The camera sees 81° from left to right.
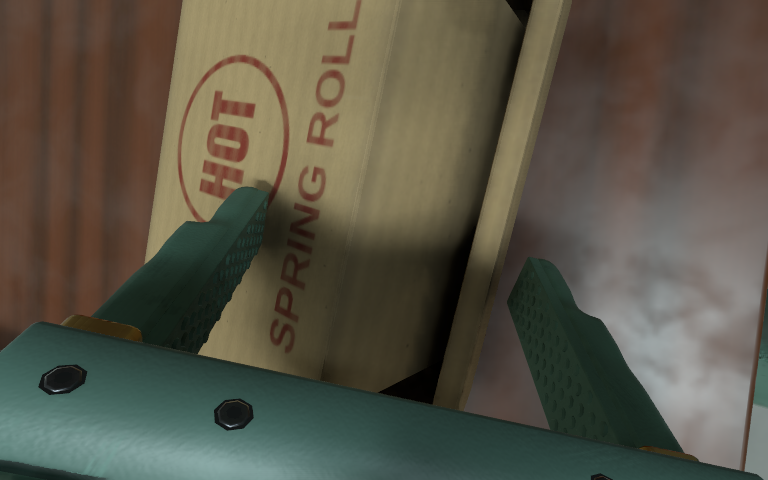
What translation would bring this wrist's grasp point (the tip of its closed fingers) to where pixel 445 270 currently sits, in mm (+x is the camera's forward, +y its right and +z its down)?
(13, 19, 8)

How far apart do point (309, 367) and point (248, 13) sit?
124 mm

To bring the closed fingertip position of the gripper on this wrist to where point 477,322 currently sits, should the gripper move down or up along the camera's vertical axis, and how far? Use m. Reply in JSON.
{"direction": "down", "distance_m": 0.024}

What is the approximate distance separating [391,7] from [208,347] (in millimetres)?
134

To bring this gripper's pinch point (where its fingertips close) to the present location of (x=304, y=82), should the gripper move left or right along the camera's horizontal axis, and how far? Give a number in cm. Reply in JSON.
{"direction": "left", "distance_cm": 2.9}

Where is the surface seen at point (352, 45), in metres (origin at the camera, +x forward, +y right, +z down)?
(0.131, -0.009, -0.057)

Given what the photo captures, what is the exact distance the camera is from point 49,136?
0.304 metres

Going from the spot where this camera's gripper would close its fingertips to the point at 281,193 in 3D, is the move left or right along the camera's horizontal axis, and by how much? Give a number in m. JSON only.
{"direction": "left", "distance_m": 0.037}

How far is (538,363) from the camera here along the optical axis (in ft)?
0.415

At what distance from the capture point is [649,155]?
0.625 ft

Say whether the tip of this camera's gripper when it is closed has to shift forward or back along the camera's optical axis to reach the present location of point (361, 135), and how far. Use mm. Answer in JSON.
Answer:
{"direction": "back", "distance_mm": 24}

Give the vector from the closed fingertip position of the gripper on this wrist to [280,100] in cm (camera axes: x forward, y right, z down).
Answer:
(-0.3, -3.8, -4.9)

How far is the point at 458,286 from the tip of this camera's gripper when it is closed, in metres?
0.036

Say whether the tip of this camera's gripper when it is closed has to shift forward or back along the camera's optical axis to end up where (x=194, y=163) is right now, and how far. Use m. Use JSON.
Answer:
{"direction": "forward", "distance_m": 0.027}

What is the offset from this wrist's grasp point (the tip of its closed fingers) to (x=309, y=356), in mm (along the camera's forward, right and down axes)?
(-13, -27, 33)

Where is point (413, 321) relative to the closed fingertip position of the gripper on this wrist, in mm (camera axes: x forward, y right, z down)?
(8, 7, 26)

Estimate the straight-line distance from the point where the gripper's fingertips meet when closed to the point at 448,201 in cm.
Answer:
2.6

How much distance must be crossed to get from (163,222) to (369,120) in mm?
114

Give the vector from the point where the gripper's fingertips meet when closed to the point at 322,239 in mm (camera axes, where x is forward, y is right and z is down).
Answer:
(-16, -22, -3)

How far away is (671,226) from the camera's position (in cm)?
18.9
